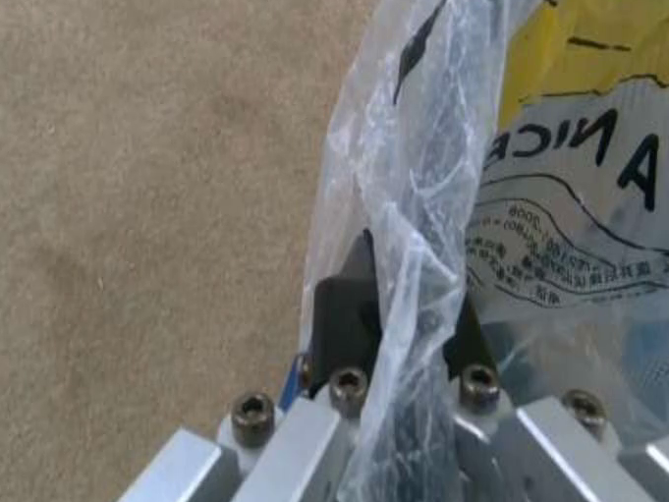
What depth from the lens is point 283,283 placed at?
0.471 meters

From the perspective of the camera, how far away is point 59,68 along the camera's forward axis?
0.510 m

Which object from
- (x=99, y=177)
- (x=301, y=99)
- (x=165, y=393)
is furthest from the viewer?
(x=301, y=99)

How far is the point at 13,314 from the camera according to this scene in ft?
1.370

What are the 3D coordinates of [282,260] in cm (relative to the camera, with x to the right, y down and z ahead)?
(-5.1, 0.8, 47.9)

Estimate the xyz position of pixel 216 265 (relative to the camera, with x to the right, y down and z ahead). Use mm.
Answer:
(-113, 11, 466)

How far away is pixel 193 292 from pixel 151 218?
0.071 metres

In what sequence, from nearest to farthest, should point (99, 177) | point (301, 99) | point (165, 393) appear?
1. point (165, 393)
2. point (99, 177)
3. point (301, 99)

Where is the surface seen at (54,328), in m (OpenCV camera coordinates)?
(-0.245, 0.051, 0.420)

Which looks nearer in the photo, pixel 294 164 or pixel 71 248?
pixel 71 248

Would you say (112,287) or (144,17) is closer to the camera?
(112,287)

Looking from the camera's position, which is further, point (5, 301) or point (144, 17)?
point (144, 17)

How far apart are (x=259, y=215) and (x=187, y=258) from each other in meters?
0.079

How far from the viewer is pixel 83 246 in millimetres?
449

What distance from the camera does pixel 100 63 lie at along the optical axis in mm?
521

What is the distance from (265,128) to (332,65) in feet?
0.352

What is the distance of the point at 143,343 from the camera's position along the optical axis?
42.9cm

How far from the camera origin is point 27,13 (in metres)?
0.527

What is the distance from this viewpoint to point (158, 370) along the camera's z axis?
1.388ft

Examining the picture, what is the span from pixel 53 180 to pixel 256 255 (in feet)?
0.665

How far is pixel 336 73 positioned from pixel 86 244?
30.4 cm

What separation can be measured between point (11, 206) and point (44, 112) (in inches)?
3.30

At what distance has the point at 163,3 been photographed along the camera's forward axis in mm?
563
